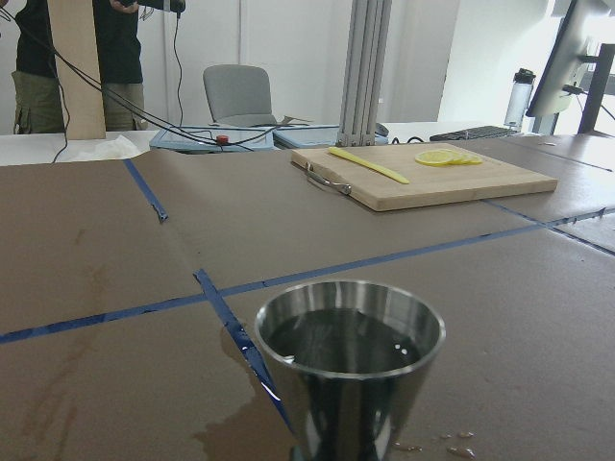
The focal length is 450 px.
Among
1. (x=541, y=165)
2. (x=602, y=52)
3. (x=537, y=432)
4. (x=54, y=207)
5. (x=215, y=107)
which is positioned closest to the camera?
(x=537, y=432)

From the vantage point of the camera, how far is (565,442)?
0.766ft

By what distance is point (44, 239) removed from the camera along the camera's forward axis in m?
0.402

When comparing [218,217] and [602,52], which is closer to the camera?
[218,217]

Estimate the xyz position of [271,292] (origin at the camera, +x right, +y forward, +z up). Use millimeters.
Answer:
(-29, 348, -46)

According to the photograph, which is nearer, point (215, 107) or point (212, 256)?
point (212, 256)

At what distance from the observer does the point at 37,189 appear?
51.7 centimetres

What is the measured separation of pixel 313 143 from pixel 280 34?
5.759ft

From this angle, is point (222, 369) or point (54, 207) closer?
point (222, 369)

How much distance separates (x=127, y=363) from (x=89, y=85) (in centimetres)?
105.9

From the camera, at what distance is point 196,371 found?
0.263 m

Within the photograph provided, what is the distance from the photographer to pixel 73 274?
0.352 meters

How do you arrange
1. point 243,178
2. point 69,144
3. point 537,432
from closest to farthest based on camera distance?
1. point 537,432
2. point 243,178
3. point 69,144

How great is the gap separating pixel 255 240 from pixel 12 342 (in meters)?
0.215

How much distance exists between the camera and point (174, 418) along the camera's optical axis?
230mm

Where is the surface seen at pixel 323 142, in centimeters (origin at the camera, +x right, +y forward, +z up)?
(4.1, 119.5, 24.2)

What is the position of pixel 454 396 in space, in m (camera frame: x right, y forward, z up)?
(0.085, 0.259, -0.095)

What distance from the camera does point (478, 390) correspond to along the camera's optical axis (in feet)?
0.869

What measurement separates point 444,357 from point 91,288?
25.8cm

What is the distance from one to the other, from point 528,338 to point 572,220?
0.308 meters

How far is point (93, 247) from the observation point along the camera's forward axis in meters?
0.396

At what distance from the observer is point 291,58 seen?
9.012 ft

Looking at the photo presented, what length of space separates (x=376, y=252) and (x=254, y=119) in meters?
2.082
